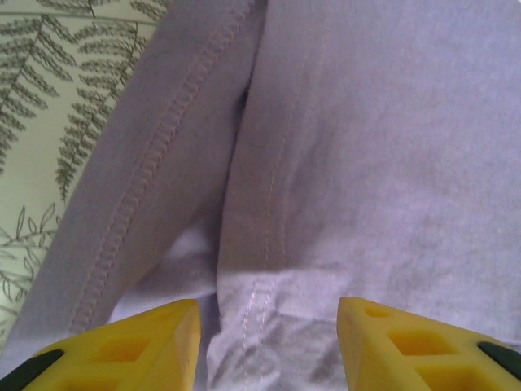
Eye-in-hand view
Prompt: I'm aiming for the stitched hem @ 221,37: left or right from here? Tell me briefly.
Response: left

Prompt: How far ahead of the fingertips is the stitched hem @ 221,37, measured along the gripper's pointing direction? Tell me briefly.
Response: About 42 millimeters.

Prompt: How much higher or lower than the tool line is the stitched hem @ 221,37, as seen by the wrist camera? Tell me briefly.
Response: Just 73 millimeters up.

